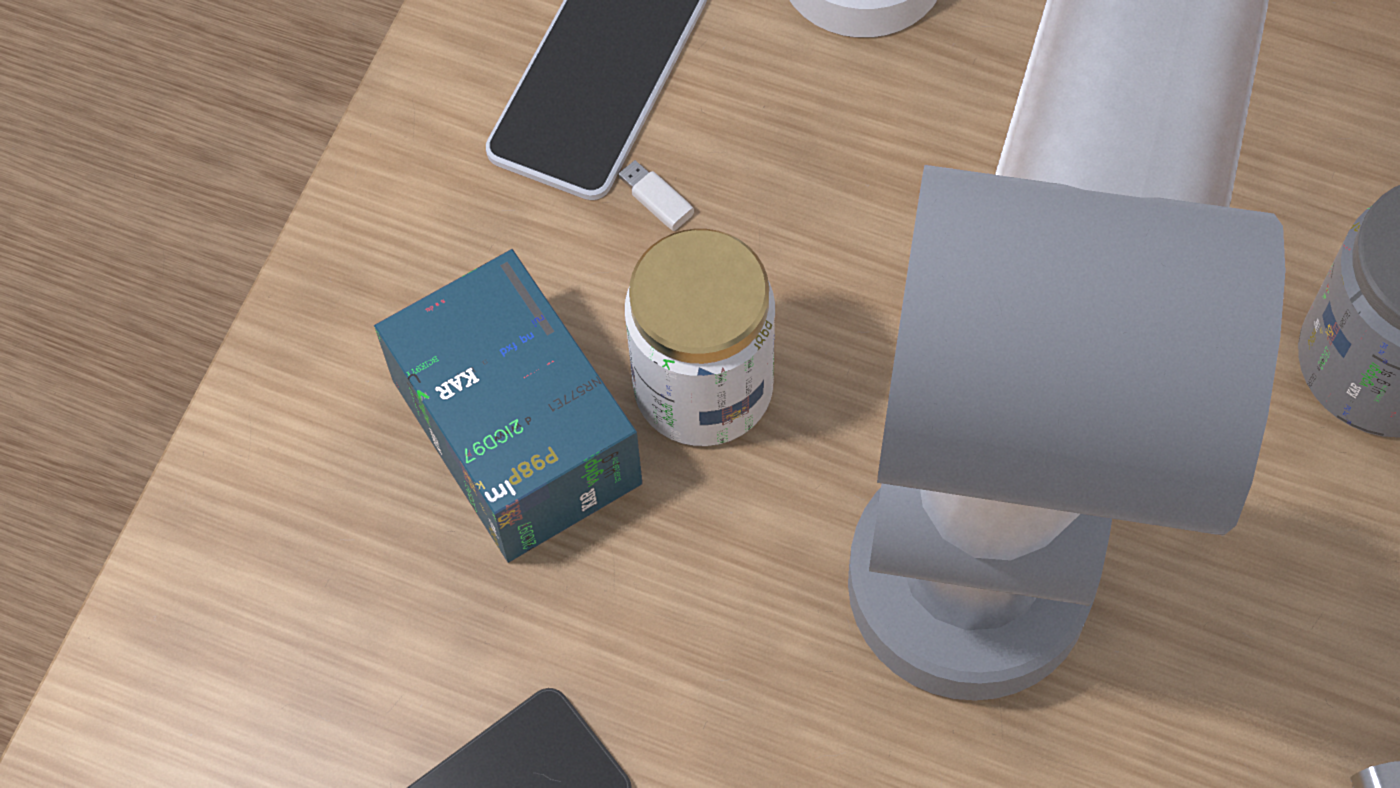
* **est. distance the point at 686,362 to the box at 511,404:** 3.5 inches.
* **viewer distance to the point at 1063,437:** 23.2 inches.
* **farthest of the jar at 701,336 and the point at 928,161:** The point at 928,161.
